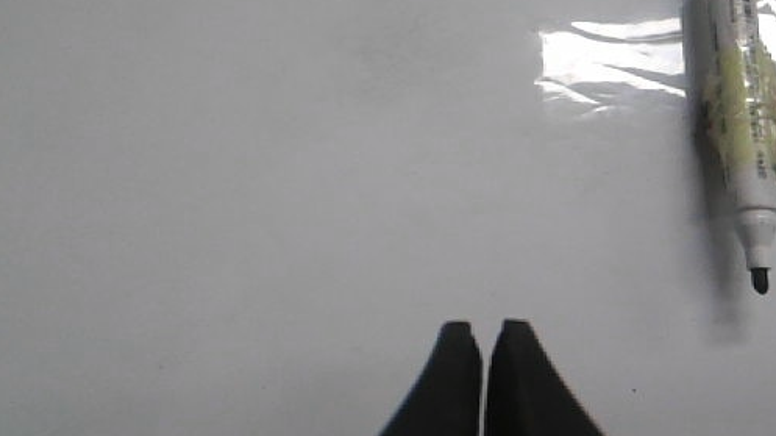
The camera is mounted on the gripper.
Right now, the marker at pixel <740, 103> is 6.6 inches from the gripper tips.
